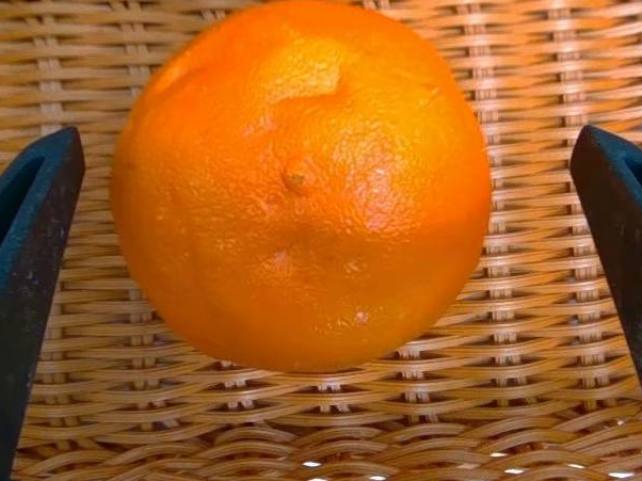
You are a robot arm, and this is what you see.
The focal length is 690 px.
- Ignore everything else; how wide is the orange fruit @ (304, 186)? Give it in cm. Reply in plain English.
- The orange fruit @ (304, 186) is approximately 7.4 centimetres in width.
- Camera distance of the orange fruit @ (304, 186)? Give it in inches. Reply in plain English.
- Along the camera's viewing axis, the orange fruit @ (304, 186) is 4.8 inches out.
